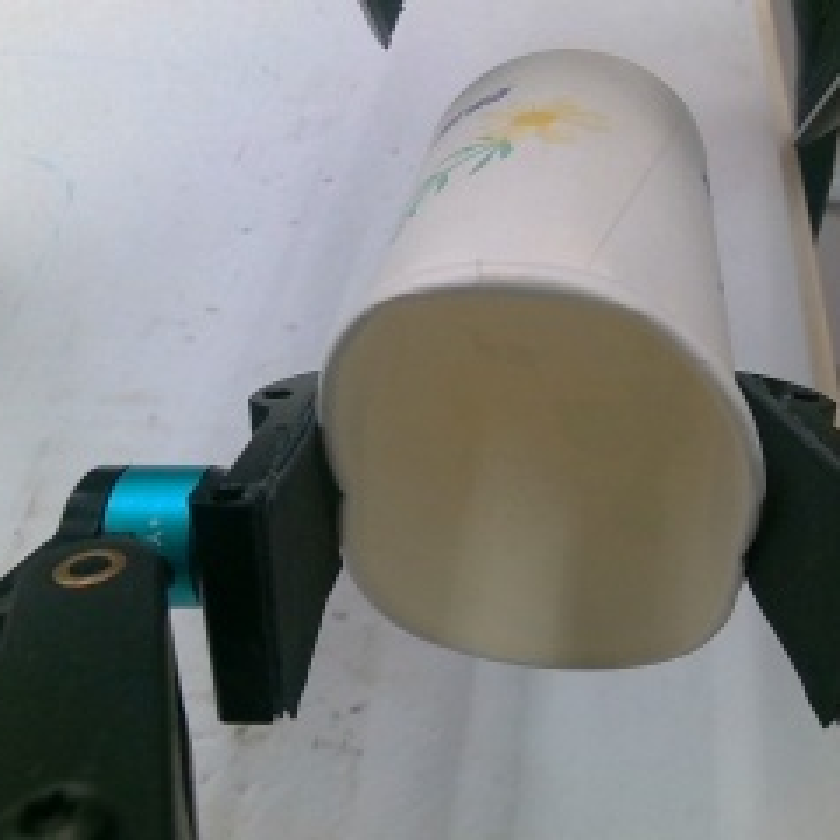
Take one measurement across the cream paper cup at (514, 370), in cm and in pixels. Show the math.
Physical size ≈ 4.6 cm
Edges: (323, 402), (727, 336)
Size in pixels = √((727 − 323)² + (402 − 336)²) = 409 px
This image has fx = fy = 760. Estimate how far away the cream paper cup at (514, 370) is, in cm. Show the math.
Depth = focal length × physical size ÷ size in pixels = 760 × 4.6 ÷ 409 = 8.5 cm
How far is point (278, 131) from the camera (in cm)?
34.0
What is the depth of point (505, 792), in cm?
20.4
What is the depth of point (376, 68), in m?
0.36
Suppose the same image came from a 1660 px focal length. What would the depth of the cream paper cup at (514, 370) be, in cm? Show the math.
Depth = focal length × physical size ÷ size in pixels = 1660 × 4.6 ÷ 409 = 18.7 cm
